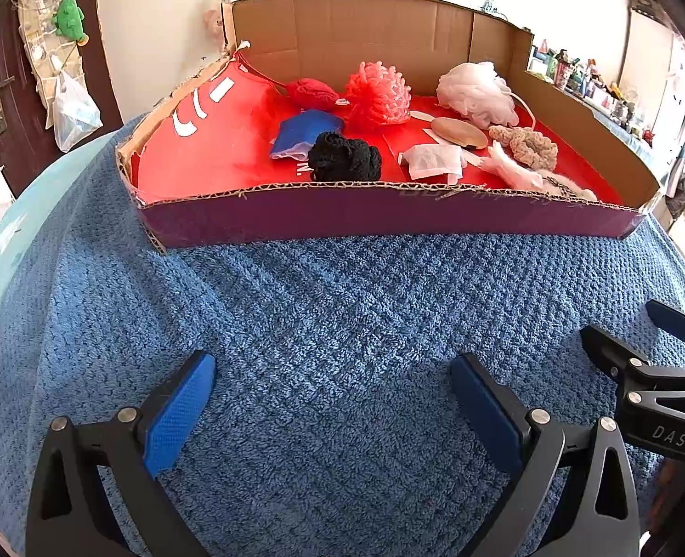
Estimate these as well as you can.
The distance between the camera and the surface at (424, 285) comes out to 0.12 m.
The distance between the camera and the surface at (217, 148) comes out to 0.16 m.
The distance between the camera and the surface at (326, 32) comes out to 0.22 m.
The distance between the camera and the surface at (215, 338) comes out to 0.10 m.
The distance between the camera and the surface at (352, 173) comes out to 0.14 m.
The distance between the camera and the surface at (379, 187) comes out to 0.10 m.
The actual distance between the surface at (215, 338) and the surface at (217, 148) is close to 0.13 m.
The direct distance between the surface at (326, 32) and the surface at (352, 173) works out to 0.23 m.
